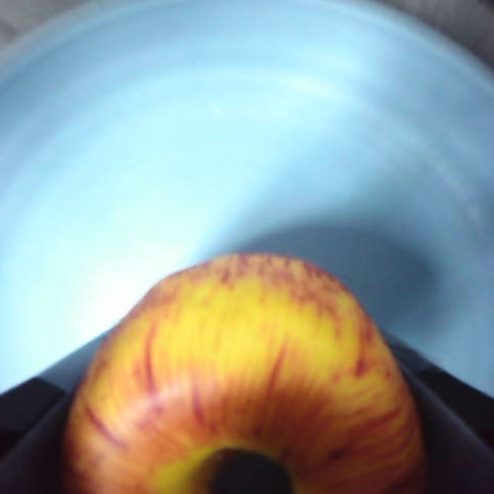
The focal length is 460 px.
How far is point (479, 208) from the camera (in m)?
0.13
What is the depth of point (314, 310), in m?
0.08
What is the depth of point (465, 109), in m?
0.13
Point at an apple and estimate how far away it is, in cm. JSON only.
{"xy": [251, 354], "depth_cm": 7.3}
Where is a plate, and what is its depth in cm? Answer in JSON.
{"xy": [152, 138], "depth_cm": 14.7}
